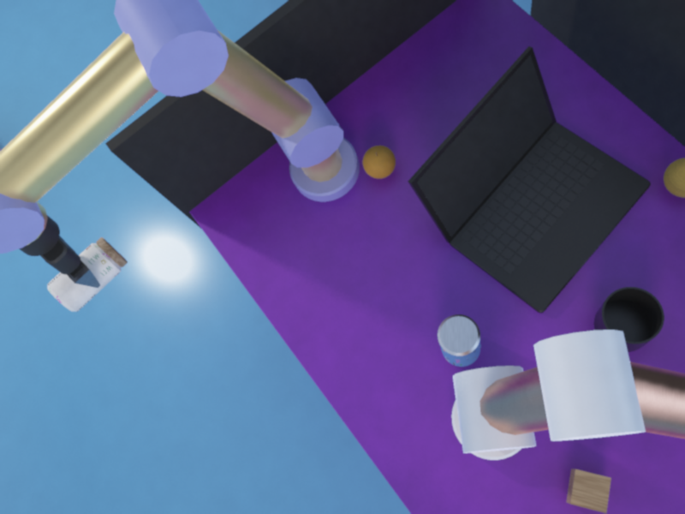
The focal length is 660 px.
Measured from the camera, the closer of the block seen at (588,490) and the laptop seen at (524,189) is the block.
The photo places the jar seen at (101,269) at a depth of 44.7 inches.
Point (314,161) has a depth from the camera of 44.5 inches.
